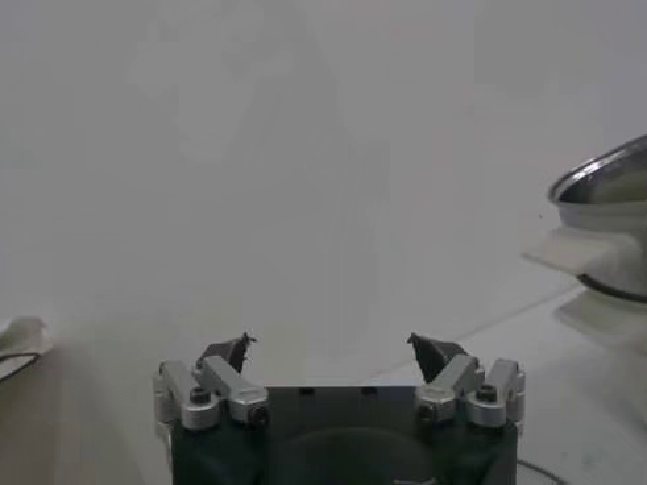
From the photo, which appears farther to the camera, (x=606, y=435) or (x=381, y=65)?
(x=381, y=65)

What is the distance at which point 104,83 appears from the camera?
0.583 meters

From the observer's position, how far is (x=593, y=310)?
351 mm

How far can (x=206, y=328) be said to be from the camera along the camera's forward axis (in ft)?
2.182

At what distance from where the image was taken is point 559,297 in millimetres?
672

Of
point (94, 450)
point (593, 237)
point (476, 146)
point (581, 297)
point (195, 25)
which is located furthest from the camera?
point (94, 450)

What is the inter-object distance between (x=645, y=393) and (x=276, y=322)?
45.7 cm

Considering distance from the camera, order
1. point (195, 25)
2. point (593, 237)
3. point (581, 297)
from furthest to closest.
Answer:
point (195, 25)
point (581, 297)
point (593, 237)

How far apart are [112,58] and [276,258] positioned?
14.04 inches

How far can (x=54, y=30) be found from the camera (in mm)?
565

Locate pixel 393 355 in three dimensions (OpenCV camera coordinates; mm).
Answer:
(110, 178, 691)

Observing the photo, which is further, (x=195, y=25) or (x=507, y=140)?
(x=507, y=140)

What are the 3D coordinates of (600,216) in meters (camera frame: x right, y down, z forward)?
(0.198, -0.018, 0.316)

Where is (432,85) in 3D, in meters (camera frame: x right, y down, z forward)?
(0.153, -0.221, 0.615)

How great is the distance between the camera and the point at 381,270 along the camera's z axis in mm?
662

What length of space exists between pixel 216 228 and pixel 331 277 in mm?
186

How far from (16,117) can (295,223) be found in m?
0.416

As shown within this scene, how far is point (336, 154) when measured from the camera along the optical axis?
24.54 inches

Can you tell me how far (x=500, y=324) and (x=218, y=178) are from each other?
47.7 centimetres

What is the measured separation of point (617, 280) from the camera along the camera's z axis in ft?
1.057

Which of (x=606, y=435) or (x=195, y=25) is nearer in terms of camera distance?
(x=606, y=435)

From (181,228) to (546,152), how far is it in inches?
21.48

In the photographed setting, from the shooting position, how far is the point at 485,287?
677 millimetres
